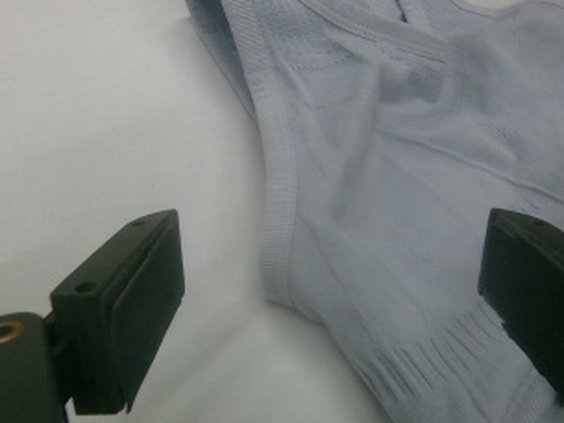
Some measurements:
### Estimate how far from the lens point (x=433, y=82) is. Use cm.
20.6 centimetres

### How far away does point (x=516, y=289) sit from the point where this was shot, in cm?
7.8 centimetres

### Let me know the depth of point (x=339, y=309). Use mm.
140 millimetres

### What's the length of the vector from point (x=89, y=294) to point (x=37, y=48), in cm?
18.8 centimetres

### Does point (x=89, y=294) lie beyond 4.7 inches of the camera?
nope

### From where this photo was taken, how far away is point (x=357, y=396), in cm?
14.7 centimetres

